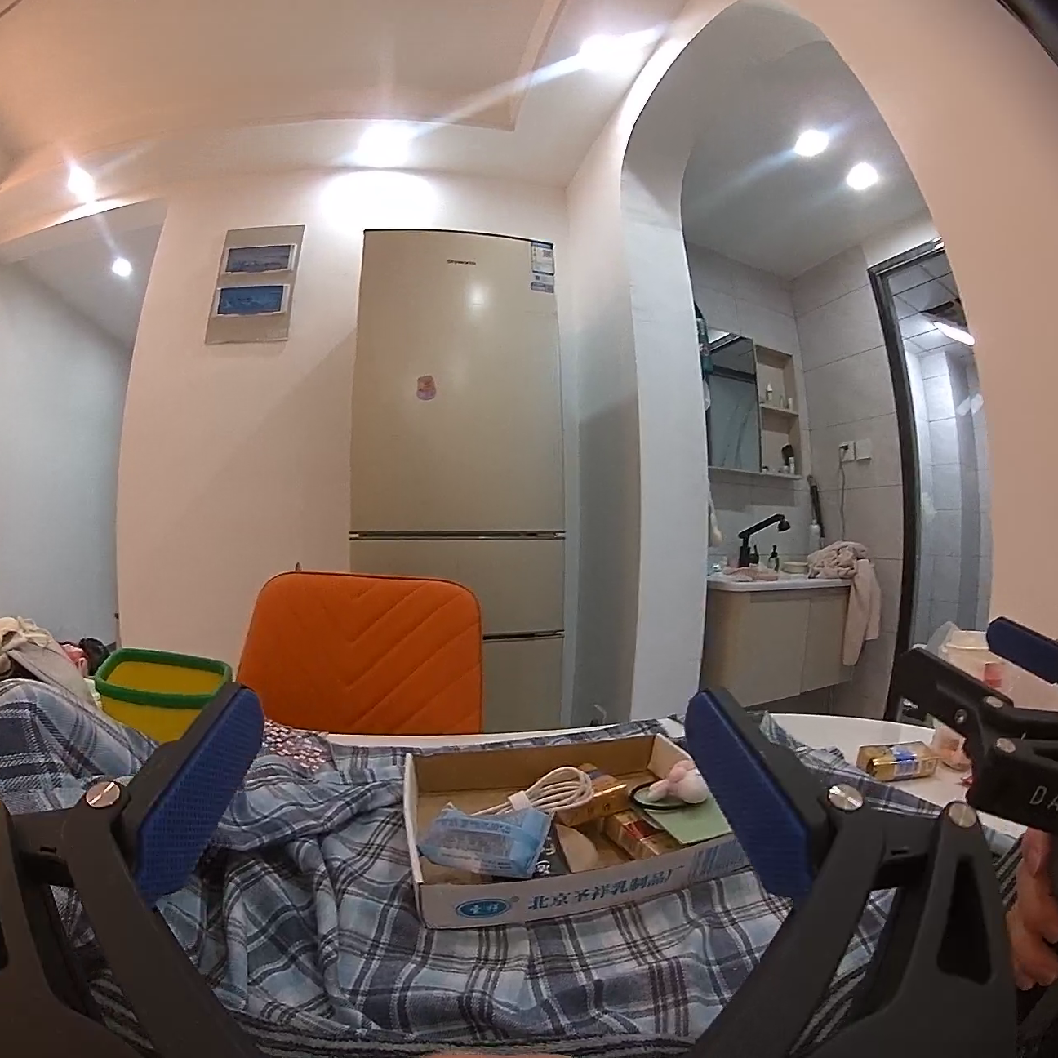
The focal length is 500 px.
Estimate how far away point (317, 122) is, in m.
1.335
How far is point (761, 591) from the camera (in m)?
1.407
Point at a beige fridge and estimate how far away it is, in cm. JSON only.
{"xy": [456, 425], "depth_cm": 119.1}
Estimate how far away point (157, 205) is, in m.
1.534
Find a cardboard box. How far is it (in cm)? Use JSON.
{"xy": [465, 780], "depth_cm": 41.4}
